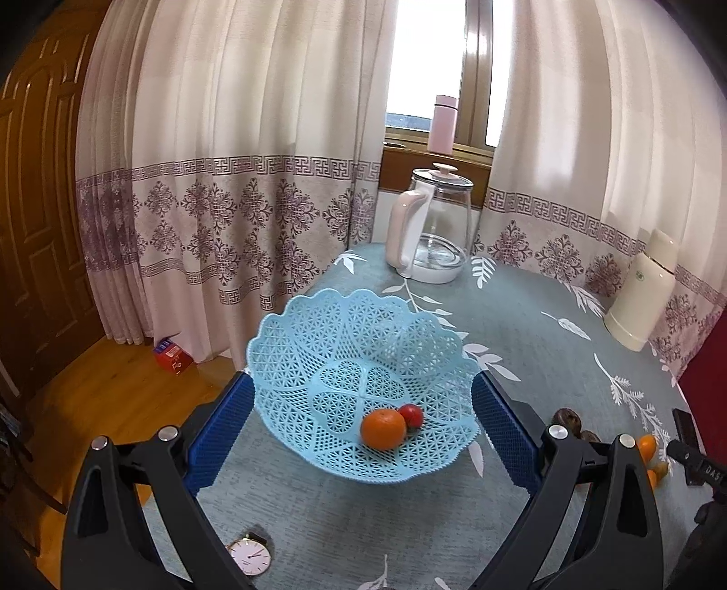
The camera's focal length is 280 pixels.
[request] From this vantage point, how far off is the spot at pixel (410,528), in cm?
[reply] I'd say 15.8 centimeters.
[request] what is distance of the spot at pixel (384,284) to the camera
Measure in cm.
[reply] About 46.2 centimeters.
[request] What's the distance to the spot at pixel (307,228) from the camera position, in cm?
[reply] That's 70.3 centimeters.
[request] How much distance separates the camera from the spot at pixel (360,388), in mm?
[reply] 273 millimeters.
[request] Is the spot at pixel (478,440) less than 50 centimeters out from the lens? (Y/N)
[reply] Y
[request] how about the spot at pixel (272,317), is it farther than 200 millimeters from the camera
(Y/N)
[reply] Y
